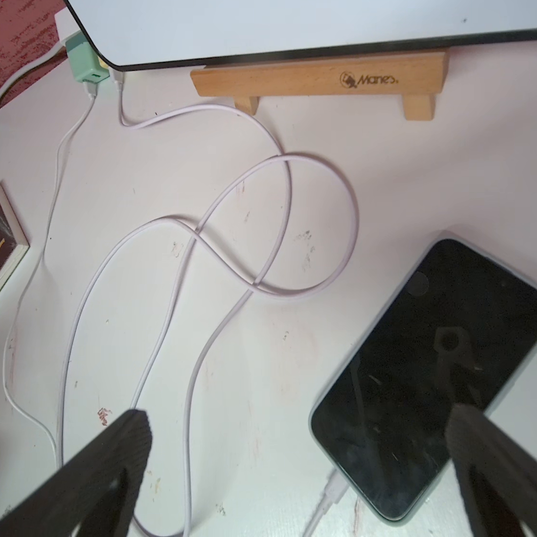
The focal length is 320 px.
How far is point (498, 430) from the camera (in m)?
0.081
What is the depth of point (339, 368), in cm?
21.9
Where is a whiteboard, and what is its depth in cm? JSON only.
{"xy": [177, 13], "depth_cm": 25.2}
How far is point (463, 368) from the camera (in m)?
0.181
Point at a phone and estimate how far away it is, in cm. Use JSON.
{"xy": [464, 320], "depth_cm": 18.7}
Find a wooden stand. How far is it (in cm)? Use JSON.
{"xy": [410, 74], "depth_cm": 19.0}
